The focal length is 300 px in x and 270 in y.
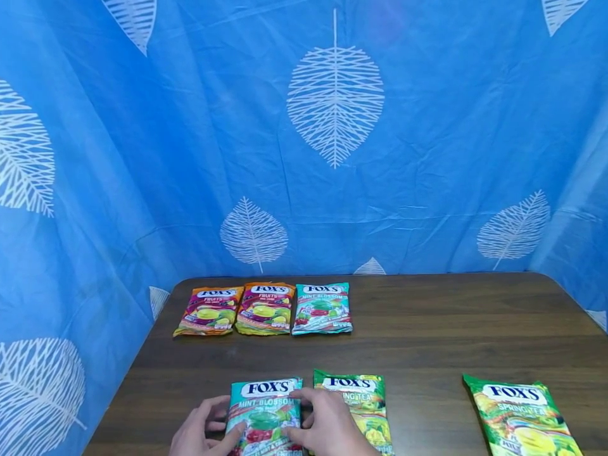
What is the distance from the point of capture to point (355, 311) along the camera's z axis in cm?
69.9

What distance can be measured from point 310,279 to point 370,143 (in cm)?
45.9

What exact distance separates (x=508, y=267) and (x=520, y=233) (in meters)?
0.14

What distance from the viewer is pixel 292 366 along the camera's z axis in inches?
23.32

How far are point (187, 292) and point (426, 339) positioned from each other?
0.60 meters

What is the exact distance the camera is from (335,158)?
587mm

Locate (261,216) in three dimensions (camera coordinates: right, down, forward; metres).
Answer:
(-0.097, -0.031, 0.685)

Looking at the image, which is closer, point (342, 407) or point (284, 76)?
point (342, 407)

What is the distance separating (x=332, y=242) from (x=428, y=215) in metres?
0.23

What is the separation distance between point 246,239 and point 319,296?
23.5 cm

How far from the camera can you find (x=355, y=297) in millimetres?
733

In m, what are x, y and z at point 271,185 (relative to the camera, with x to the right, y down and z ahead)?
(-0.069, -0.100, 0.633)

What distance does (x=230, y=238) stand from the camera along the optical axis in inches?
28.30

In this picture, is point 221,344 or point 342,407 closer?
point 342,407

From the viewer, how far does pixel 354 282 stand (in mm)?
790

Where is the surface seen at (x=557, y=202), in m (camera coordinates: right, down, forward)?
(0.555, -0.063, 0.651)

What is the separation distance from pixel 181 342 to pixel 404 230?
22.88 inches

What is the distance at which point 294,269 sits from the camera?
0.81m

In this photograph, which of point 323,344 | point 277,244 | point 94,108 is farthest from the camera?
point 277,244

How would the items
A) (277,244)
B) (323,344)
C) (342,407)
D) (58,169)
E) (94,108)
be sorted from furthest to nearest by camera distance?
(277,244) > (323,344) > (94,108) > (58,169) > (342,407)

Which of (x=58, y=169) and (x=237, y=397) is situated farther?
(x=237, y=397)

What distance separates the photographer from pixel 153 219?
686 millimetres

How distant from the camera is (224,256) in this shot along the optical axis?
0.78 m
